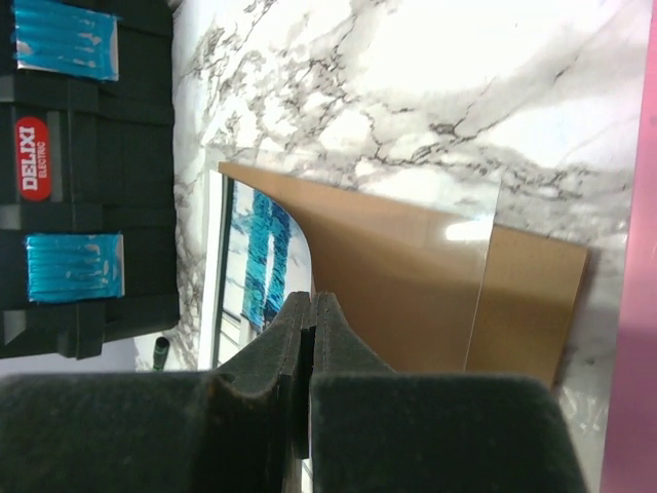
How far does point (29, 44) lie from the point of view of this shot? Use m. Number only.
0.372

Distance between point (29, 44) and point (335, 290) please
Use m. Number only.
0.382

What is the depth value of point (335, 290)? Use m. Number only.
0.232

